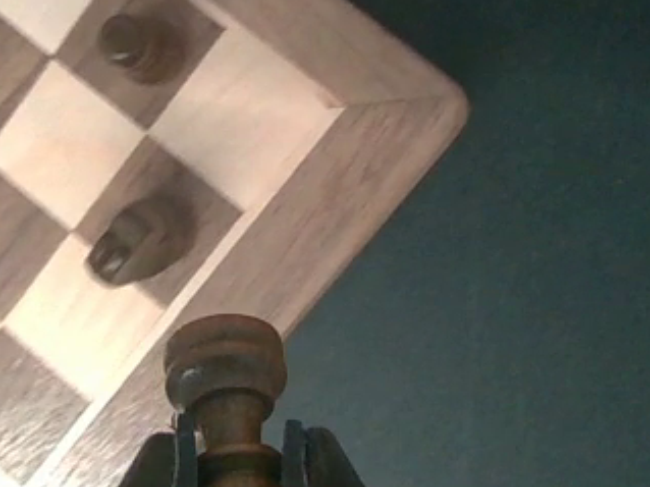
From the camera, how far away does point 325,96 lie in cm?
18.0

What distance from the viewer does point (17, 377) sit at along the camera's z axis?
0.192 meters

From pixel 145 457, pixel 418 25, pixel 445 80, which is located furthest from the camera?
pixel 418 25

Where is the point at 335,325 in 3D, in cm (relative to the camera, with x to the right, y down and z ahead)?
(0.2, 2.1, 21.2)

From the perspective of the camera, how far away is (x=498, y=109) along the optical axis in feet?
0.667

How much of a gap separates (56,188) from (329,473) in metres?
0.130

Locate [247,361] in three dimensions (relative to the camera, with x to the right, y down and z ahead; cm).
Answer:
(-1.0, 1.5, 10.0)

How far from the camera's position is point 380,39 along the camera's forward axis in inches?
7.02

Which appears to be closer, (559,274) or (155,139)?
(155,139)

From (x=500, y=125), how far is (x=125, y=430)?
0.119 meters

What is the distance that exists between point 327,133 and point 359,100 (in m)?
0.010

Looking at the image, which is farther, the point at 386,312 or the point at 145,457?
the point at 386,312

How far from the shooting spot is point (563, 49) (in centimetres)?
20.1

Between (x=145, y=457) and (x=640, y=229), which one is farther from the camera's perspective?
(x=640, y=229)

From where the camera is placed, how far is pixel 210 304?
0.617 feet

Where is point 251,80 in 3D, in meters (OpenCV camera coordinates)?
(-0.017, -0.037, 0.181)

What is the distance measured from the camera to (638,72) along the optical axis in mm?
201

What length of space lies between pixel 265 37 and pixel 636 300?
0.366ft

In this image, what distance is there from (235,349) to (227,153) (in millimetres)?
90

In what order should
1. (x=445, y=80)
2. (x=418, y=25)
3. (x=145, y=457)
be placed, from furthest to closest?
(x=418, y=25)
(x=445, y=80)
(x=145, y=457)

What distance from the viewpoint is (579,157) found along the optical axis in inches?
8.04

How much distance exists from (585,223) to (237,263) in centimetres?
8.7

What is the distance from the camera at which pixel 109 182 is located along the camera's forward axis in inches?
7.28
